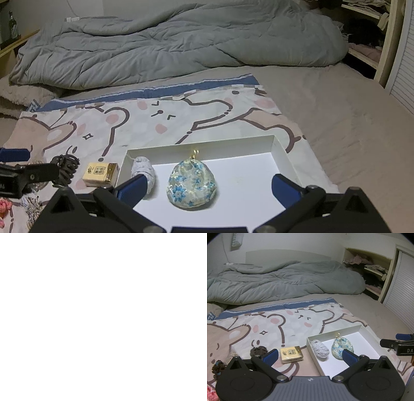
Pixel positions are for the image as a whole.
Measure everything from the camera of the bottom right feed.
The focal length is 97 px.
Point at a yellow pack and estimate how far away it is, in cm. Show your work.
Position in the image: (291, 354)
Endpoints: (280, 356), (302, 352)
Apparent size = sqrt((302 - 280)^2 + (356 - 352)^2) = 22 px
Real size ≈ 7.5 cm
Depth = focal length * real size / apparent size = 97 * 7.5 / 22 = 33.1 cm
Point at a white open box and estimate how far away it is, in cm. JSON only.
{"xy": [361, 328], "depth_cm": 47.3}
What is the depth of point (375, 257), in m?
0.871
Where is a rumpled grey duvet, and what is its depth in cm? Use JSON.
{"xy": [284, 284], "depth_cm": 68.2}
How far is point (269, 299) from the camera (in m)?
0.635
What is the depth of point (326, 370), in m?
0.308
